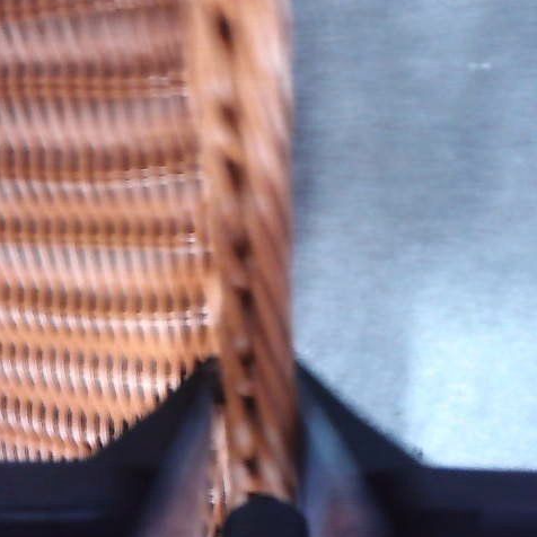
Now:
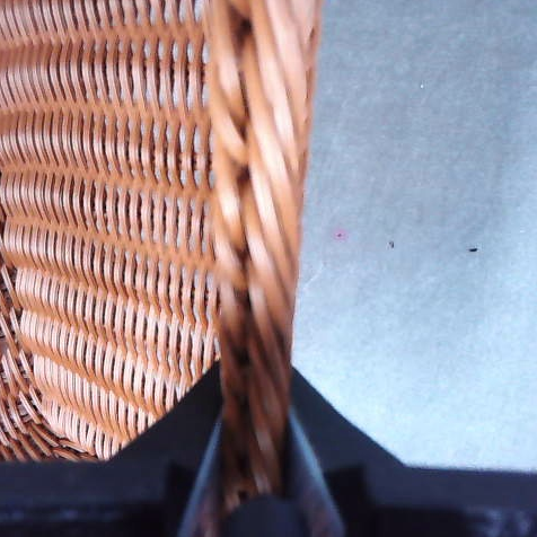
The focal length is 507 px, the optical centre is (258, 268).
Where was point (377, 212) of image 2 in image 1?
[367, 373]
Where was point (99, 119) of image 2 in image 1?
out of view
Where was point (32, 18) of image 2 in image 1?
out of view
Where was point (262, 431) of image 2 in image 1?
on the gripper
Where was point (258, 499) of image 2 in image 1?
on the gripper
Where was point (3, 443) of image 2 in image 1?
out of view
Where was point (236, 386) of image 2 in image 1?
on the gripper
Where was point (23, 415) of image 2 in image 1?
out of view
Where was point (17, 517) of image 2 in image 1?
on the gripper
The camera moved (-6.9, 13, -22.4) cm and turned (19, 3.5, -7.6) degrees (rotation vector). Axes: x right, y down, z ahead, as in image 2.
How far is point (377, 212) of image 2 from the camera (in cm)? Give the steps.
In image 1: (367, 373)
Lens distortion: small
With the camera's turn undone = (367, 373) rotated by (-19, -3.5, 7.6) degrees = (319, 580)
Disparity in y = 580 − 212 = 368 px
Pixels from centre = 580 − 268 = 312 px
Depth = (focal length × move down − pixels from centre × move ahead) ÷ disparity = (507 × 13 − 312 × (-22.4)) ÷ 368 = (6591 − (-6988.8)) ÷ 368 = 13579.8 ÷ 368 = 36.9 cm
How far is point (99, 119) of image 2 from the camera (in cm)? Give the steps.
In image 1: out of view, so can't triangulate
Depth ≈ 20.2 cm
